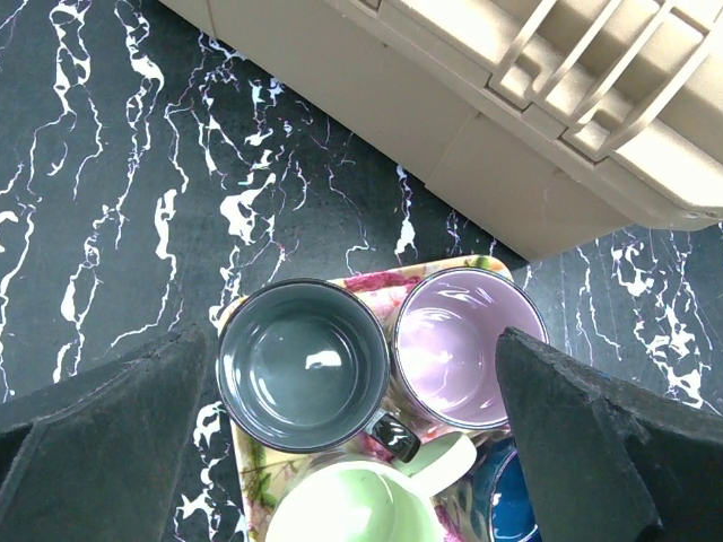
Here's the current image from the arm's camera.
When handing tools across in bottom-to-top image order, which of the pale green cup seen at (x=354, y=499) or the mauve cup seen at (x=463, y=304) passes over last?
the mauve cup
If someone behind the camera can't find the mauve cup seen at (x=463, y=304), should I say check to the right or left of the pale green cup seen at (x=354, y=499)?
right
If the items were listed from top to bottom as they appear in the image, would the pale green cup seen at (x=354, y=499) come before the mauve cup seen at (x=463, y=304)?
no
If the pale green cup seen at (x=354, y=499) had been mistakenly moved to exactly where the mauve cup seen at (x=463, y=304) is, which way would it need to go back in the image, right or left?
left
